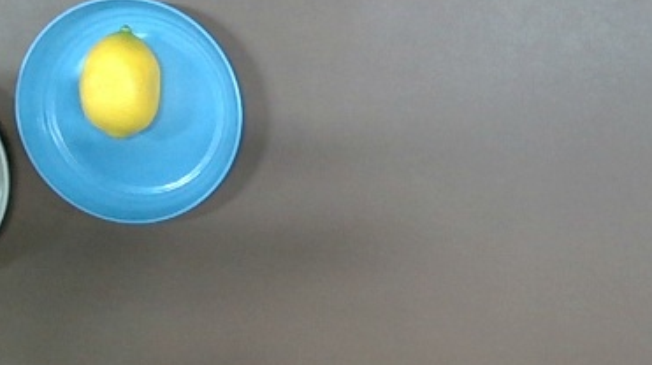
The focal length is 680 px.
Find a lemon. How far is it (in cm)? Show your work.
Pixel: (122, 85)
Edge pixels: (98, 42), (141, 128)
Apparent size = √((141 − 98)² + (128 − 42)²) = 96 px
Physical size ≈ 7.6 cm
Distance = focal length × physical size ÷ apparent size = 680 × 7.6 ÷ 96 = 53.8 cm
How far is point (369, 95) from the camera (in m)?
0.606
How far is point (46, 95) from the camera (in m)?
0.592
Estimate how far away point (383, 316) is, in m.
0.635
